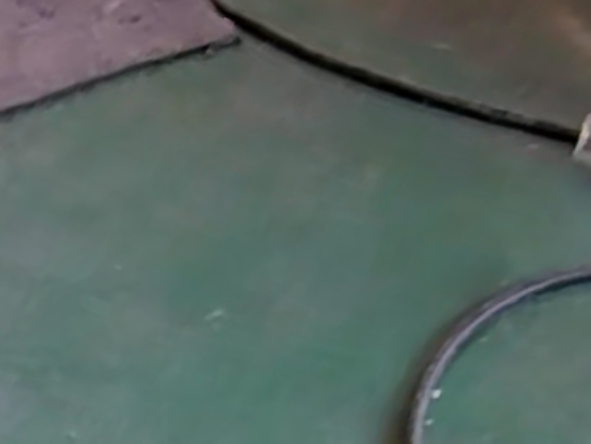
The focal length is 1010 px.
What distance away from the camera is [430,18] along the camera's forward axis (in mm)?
1267

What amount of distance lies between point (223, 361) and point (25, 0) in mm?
600

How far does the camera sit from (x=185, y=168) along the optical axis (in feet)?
3.475

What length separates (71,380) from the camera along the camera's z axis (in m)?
0.844

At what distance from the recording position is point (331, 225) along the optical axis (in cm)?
98.9

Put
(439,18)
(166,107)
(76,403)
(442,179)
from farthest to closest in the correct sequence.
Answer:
(439,18), (166,107), (442,179), (76,403)

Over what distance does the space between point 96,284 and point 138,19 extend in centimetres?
42.5

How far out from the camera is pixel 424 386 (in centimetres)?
82.4

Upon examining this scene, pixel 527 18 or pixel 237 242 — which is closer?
pixel 237 242

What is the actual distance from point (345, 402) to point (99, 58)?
56.9 cm

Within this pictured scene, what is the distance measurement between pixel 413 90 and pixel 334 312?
12.86 inches

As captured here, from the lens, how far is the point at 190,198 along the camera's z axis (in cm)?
102.2

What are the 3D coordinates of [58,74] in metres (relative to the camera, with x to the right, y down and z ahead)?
(-0.279, -0.173, 1.197)

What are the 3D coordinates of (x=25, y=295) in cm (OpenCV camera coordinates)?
(-24.2, 6.6, 90.7)

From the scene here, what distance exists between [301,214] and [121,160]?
0.201 m

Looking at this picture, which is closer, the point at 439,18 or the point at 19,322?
the point at 19,322

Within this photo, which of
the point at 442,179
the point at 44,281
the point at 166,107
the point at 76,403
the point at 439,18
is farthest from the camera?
the point at 439,18

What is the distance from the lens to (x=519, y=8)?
127.5cm

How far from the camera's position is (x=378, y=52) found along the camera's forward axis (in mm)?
1201

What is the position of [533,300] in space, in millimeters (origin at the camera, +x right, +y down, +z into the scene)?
(217, 71, 912)

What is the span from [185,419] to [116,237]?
22.8 centimetres

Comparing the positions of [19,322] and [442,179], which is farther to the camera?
[442,179]

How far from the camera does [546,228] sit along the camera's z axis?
0.968 m
